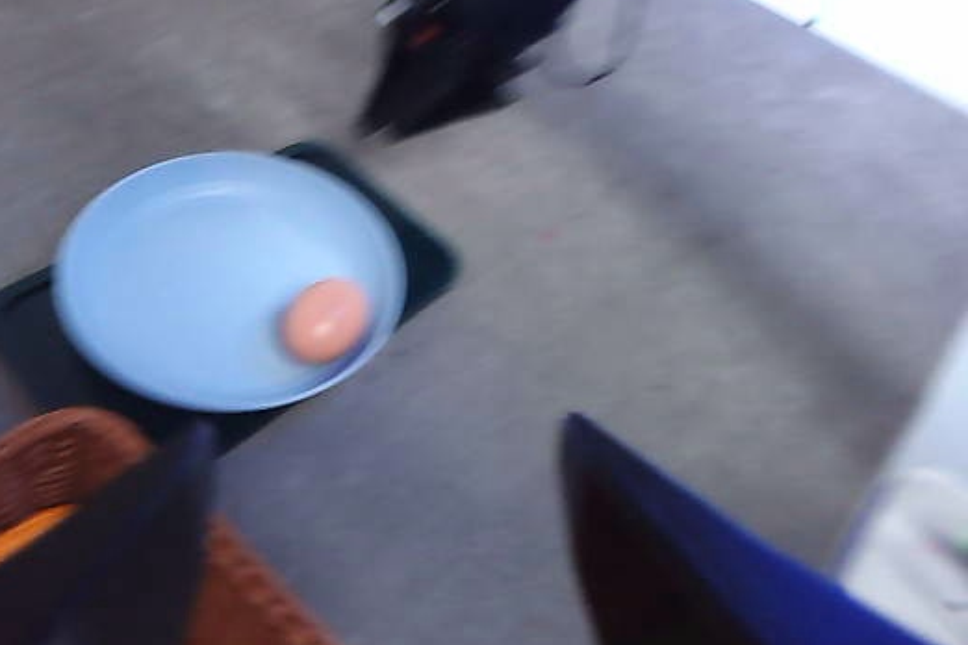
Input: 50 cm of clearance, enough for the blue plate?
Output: Yes
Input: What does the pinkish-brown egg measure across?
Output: Maybe 5.4 cm.
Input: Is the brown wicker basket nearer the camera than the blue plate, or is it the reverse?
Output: The brown wicker basket is nearer.
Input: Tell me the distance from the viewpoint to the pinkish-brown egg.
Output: It's roughly 49.0 cm from the lens.
